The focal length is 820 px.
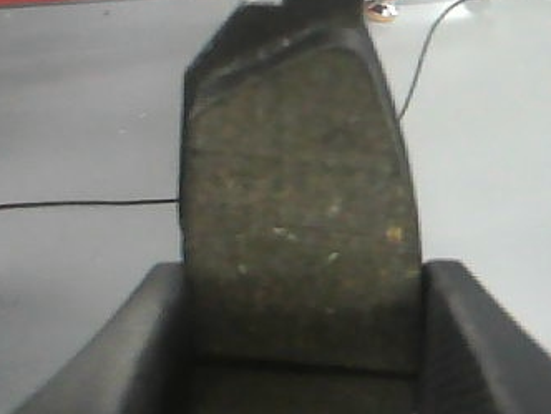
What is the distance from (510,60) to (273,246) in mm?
1870

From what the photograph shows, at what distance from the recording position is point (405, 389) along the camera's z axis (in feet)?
0.402

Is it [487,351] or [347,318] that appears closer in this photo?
[487,351]

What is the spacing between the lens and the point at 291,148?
0.115 meters

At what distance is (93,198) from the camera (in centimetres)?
141.3

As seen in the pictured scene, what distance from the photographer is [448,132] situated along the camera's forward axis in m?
1.682

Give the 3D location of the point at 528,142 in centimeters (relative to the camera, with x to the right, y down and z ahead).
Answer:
(53.4, -13.6, 170.9)

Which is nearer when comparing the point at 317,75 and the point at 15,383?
the point at 317,75

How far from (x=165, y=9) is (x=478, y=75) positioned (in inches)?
28.08

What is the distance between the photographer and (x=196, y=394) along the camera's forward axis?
12.2 centimetres

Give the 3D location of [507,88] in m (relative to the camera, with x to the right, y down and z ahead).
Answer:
(0.519, -0.263, 1.802)

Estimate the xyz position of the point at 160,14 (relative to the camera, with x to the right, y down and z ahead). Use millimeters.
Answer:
(-247, -409, 1720)

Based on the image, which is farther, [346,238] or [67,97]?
[67,97]

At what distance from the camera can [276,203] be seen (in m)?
0.116

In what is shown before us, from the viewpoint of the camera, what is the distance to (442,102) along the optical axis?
5.687ft

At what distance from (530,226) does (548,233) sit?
3.6cm

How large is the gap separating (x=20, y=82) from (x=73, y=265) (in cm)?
41.7

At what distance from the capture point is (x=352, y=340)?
120 millimetres

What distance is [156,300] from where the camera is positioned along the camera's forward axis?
113 millimetres

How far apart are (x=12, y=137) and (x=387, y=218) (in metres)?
1.432

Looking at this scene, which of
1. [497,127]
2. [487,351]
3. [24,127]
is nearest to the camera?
[487,351]

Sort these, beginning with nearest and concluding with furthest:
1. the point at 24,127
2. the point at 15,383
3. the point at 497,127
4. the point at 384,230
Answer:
the point at 384,230, the point at 15,383, the point at 24,127, the point at 497,127

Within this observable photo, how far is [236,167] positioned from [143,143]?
141.3 centimetres
